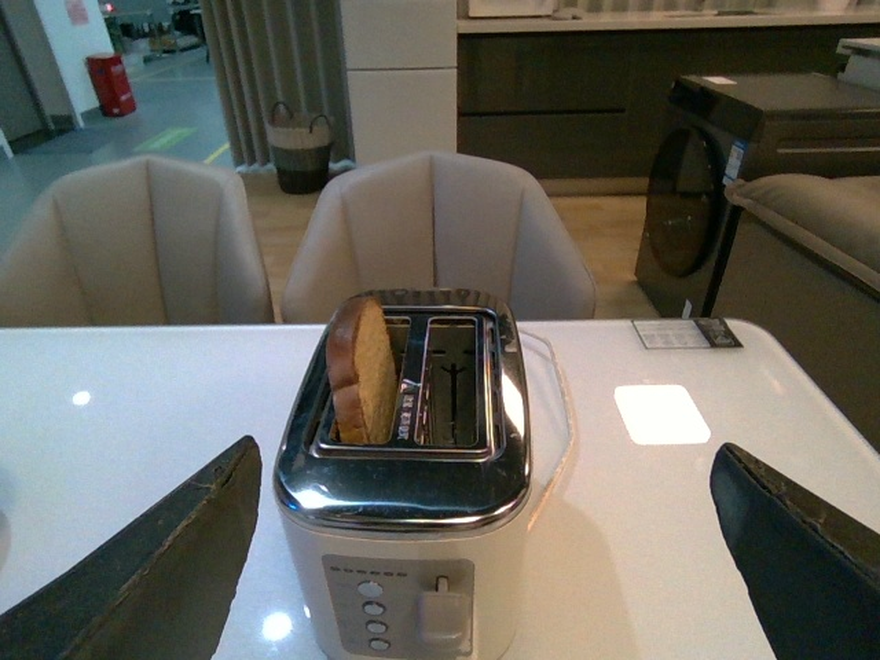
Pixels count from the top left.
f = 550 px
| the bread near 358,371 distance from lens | 33.6 centimetres |
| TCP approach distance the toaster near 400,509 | 12.4 centimetres |
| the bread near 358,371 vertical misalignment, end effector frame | down 11.7 centimetres |
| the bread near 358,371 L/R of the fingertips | left |
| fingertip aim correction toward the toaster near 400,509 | left 2.9 centimetres, down 14.9 centimetres |
